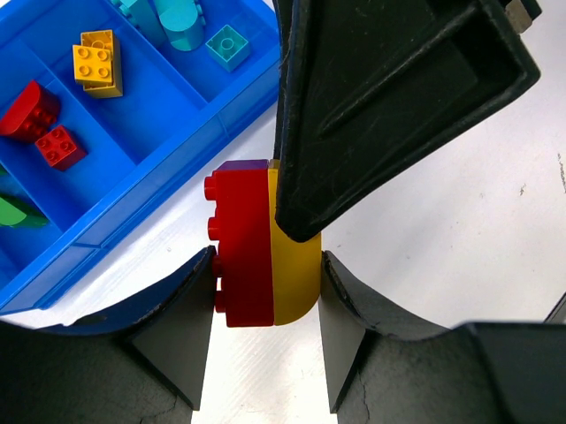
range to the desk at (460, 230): 34.3 cm
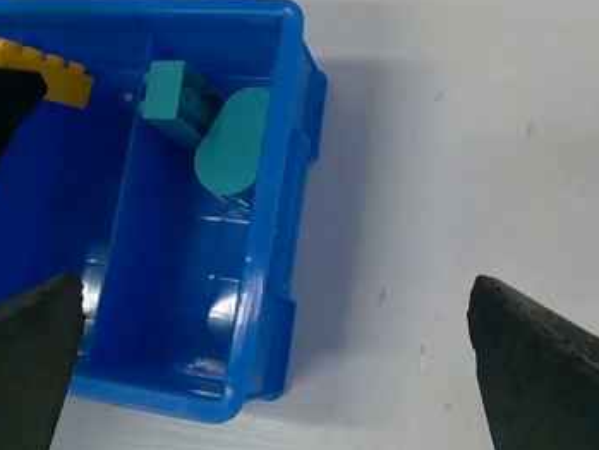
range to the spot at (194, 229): 39.7 cm
